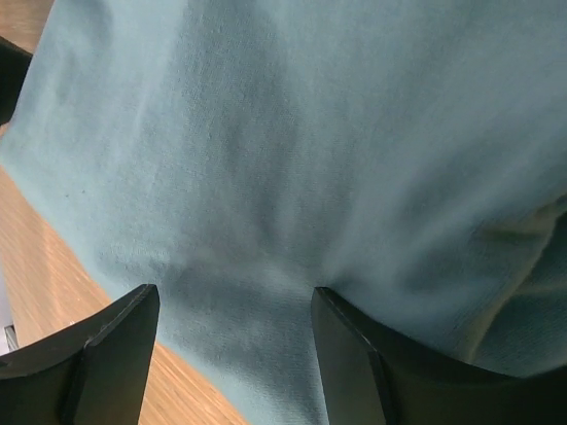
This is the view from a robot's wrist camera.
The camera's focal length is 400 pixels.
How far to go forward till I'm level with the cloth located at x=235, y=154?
~43 mm.
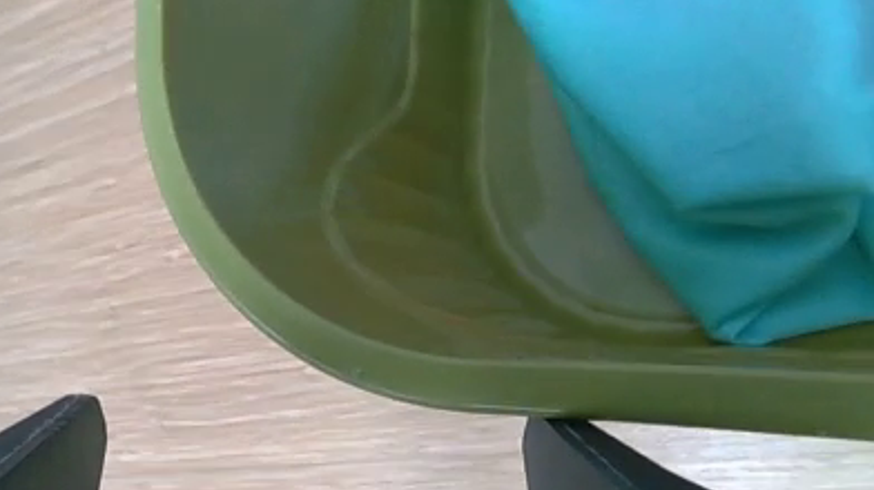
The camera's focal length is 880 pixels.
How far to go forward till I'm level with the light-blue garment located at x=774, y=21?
~140 mm.
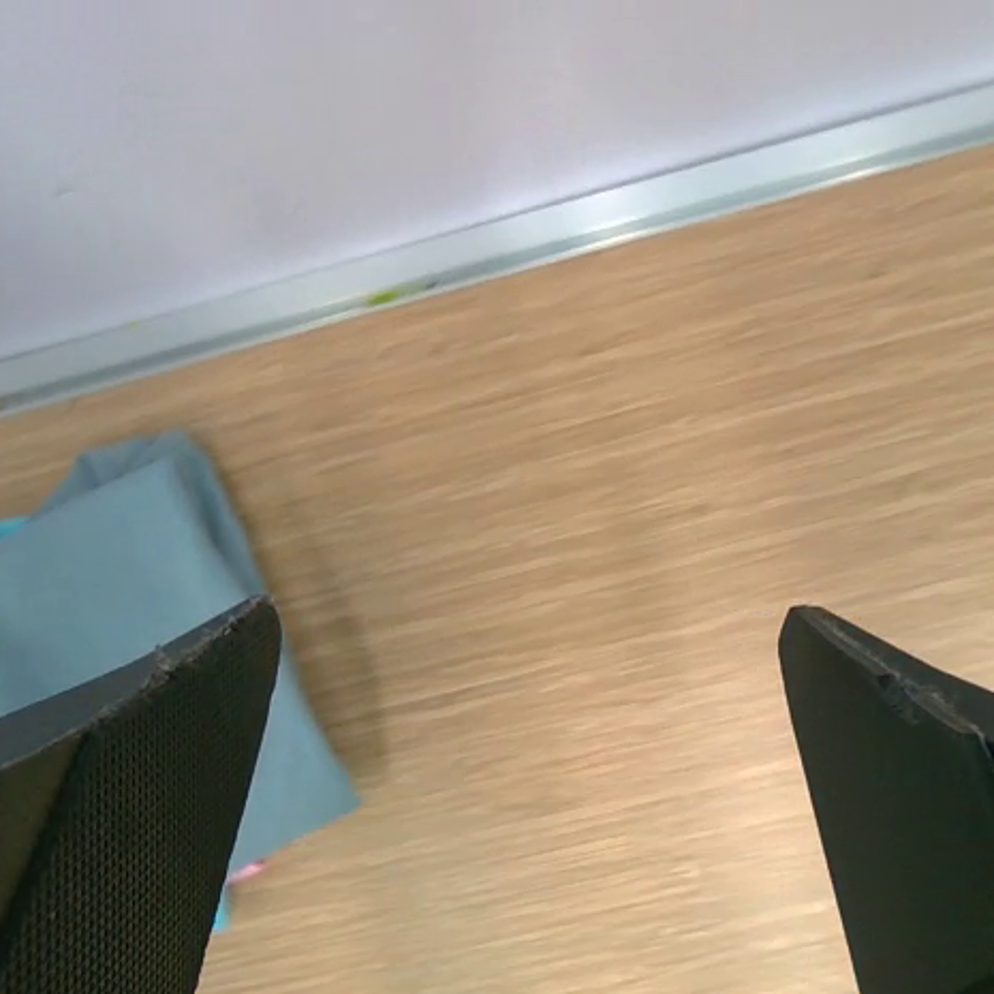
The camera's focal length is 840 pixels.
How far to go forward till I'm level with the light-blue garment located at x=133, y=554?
~147 mm.
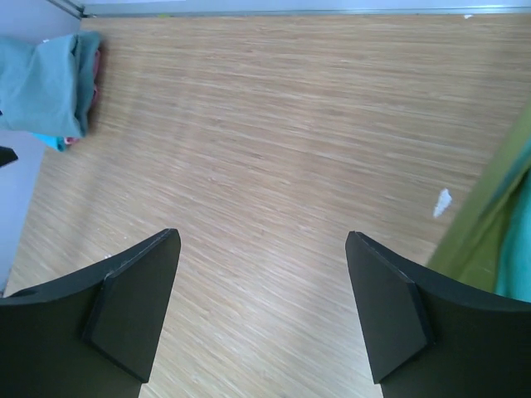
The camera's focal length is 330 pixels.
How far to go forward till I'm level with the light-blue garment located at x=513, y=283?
~37 mm.
